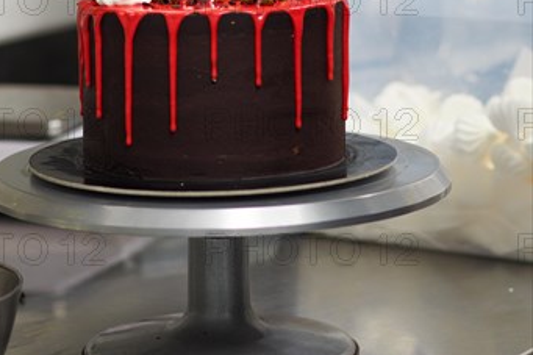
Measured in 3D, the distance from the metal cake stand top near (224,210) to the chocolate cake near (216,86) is 0.1 m.
